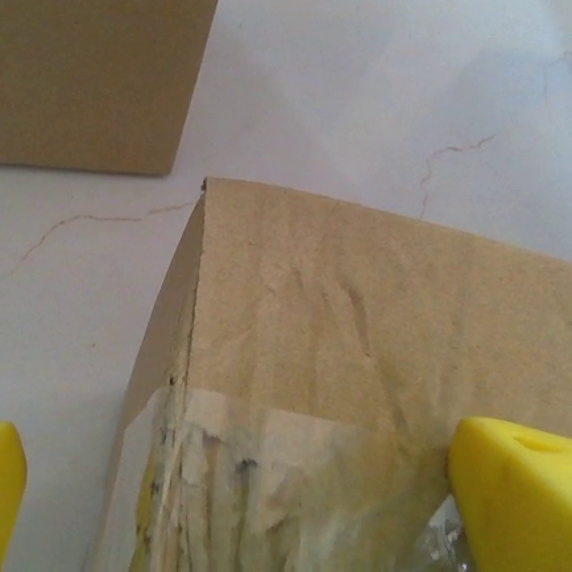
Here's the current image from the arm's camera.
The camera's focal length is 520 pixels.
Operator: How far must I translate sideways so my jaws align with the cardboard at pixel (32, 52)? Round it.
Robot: Left by 3 inches
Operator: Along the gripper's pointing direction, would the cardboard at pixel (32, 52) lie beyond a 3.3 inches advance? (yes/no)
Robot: Yes
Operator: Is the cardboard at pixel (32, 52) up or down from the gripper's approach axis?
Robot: Up
